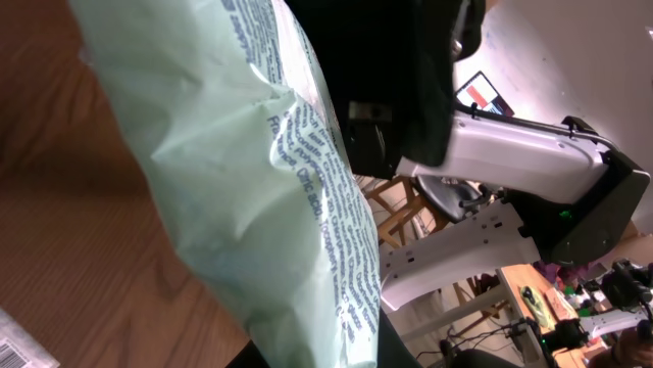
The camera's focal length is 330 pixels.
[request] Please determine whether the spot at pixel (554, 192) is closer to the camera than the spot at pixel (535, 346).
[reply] yep
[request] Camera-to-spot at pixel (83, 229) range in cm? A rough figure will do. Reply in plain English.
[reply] By my estimate, the spot at pixel (83, 229) is 38cm from the camera.
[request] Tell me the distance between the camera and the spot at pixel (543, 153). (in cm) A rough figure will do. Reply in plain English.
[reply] The spot at pixel (543, 153) has a depth from the camera of 27cm.
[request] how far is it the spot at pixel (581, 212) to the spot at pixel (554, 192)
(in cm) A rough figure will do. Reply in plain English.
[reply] The Euclidean distance from the spot at pixel (581, 212) to the spot at pixel (554, 192) measures 3cm.
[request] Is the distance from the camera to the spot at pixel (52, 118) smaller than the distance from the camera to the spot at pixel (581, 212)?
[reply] nope
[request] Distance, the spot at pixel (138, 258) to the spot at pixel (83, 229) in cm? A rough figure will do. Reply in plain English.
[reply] Between the spot at pixel (138, 258) and the spot at pixel (83, 229), the distance is 7cm.
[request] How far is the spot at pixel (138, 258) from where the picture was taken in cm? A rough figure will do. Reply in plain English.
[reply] The estimated depth of the spot at pixel (138, 258) from the camera is 41cm.
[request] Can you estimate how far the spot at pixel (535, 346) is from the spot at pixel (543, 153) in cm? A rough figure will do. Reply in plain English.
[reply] The segment joining the spot at pixel (543, 153) and the spot at pixel (535, 346) has a length of 138cm.
